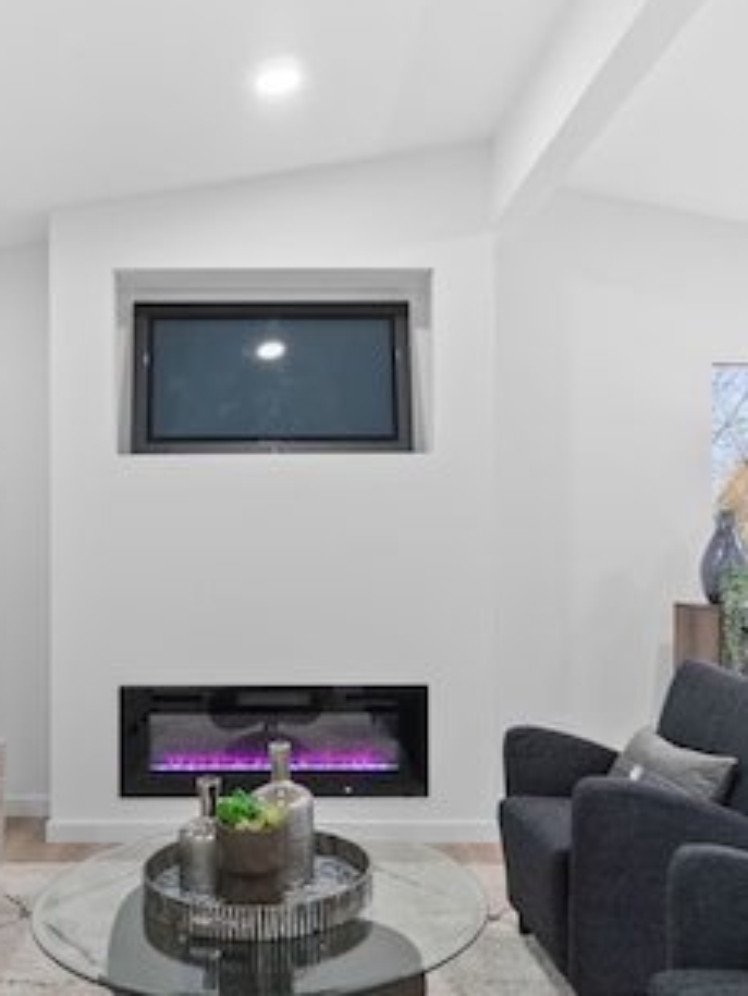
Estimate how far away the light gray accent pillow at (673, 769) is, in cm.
263.7
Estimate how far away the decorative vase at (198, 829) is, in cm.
217.2
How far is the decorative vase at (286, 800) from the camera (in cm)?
219.3
